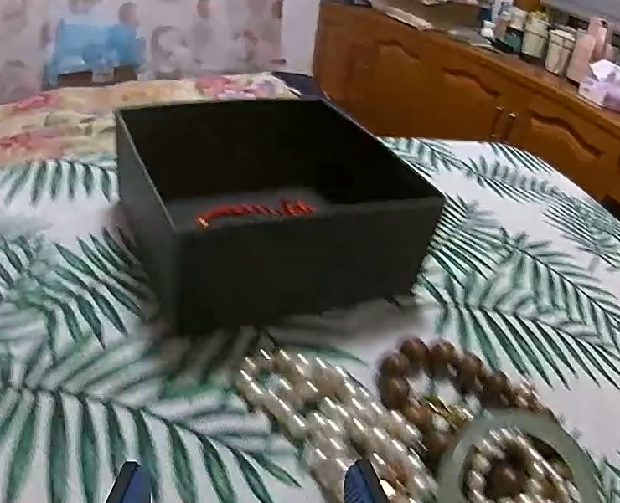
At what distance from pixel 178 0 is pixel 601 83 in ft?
5.126

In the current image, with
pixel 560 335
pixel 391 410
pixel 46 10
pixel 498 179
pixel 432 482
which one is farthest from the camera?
pixel 46 10

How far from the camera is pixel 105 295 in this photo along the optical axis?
22.3 cm

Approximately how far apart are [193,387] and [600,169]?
4.332 feet

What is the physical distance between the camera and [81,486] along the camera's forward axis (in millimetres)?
146

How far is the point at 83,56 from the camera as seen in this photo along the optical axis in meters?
1.758

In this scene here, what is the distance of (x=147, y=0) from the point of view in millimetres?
1834

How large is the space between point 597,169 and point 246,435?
1323mm

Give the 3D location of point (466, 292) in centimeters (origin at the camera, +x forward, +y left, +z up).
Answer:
(27.5, -8.6, -2.0)

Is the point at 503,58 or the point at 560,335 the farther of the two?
the point at 503,58

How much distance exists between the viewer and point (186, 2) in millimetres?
1900

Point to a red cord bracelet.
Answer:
[250,209]

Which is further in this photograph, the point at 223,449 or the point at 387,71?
the point at 387,71

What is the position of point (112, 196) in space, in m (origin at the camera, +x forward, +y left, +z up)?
(0.293, 0.117, 0.036)

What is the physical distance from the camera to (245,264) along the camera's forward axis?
197 mm

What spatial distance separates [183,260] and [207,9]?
206.8cm

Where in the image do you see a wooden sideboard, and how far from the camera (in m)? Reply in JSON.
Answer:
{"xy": [544, 111], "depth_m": 1.328}

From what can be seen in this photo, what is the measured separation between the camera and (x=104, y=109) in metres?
1.202

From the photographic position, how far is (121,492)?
9.3 cm

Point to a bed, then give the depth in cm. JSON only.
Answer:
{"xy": [16, 128], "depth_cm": 107.8}
